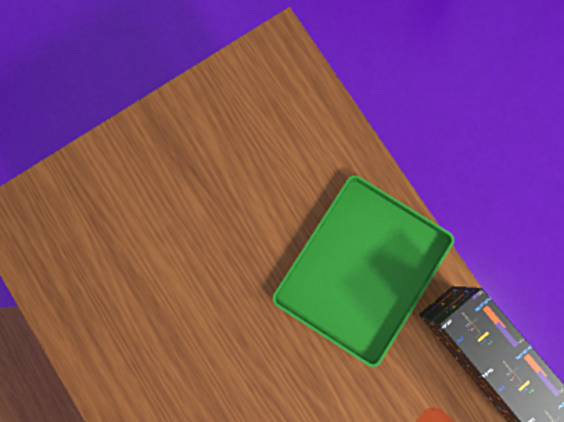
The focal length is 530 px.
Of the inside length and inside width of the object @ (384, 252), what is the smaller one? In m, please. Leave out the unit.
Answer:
0.157
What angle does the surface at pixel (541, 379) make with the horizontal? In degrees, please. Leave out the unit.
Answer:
0
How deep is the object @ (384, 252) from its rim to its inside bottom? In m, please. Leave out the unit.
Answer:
0.029
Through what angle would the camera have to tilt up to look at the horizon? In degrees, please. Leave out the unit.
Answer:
80
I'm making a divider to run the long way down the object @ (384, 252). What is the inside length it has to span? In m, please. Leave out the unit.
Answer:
0.196
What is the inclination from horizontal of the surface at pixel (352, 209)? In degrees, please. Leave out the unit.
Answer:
0
